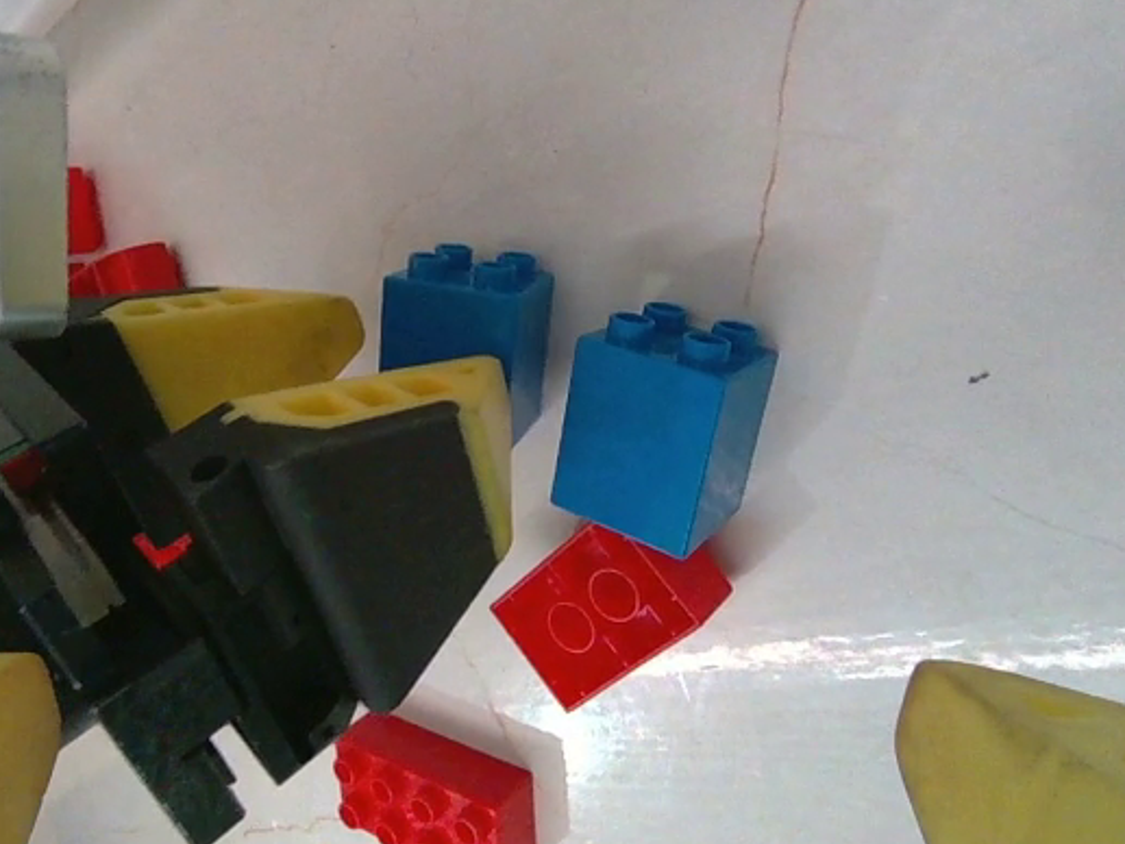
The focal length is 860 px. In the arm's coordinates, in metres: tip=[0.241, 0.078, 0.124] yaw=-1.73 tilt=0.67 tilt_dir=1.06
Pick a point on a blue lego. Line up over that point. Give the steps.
Blue lego: at (666, 399)
Spot straight below the gripper: (793, 447)
Gap right in the image ≈ -0.016 m
Gap up in the image ≈ 0.015 m
Image right, in the arm's axes = (cos(yaw), sin(yaw)) = (cos(-1.73), sin(-1.73)) = (-0.159, -0.987)
Image up, in the arm's axes = (-sin(yaw), cos(yaw)) = (0.987, -0.159)
Move = gap right × image right + gap up × image up = -0.016 × (-0.159, -0.987) + 0.015 × (0.987, -0.159) = (0.017, 0.013) m
Goal = tip + move = (0.241, 0.078) + (0.017, 0.013) = (0.258, 0.091) m
Distance to move = √(0.017² + 0.013²) = 0.021 m
Already lined up (within 0.02 m)? 0.021 ≥ 0.02, so no
